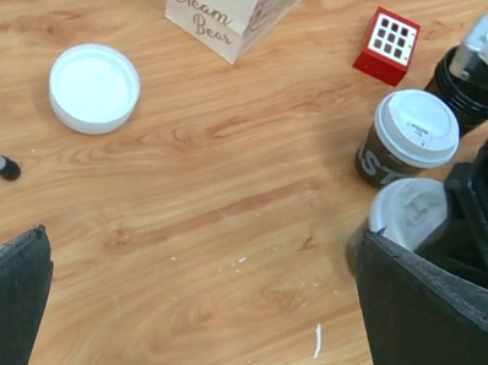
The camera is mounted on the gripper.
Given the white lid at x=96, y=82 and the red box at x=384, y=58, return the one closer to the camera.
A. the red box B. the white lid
B. the white lid
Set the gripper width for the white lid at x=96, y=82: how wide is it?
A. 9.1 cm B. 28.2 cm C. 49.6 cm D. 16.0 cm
A. 9.1 cm
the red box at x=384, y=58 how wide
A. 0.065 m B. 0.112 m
A. 0.065 m
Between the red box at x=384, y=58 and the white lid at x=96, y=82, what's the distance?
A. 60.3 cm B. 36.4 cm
B. 36.4 cm
